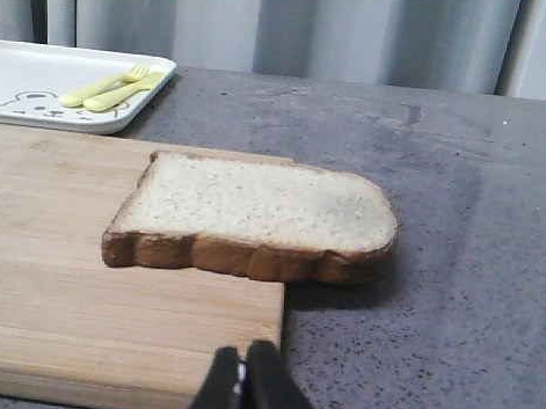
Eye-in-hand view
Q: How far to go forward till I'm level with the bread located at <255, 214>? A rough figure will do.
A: Estimated 0.17 metres.
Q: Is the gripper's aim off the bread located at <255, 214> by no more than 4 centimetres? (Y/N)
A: Y.
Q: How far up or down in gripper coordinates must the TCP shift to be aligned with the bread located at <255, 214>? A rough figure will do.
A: Move 0.02 metres down.
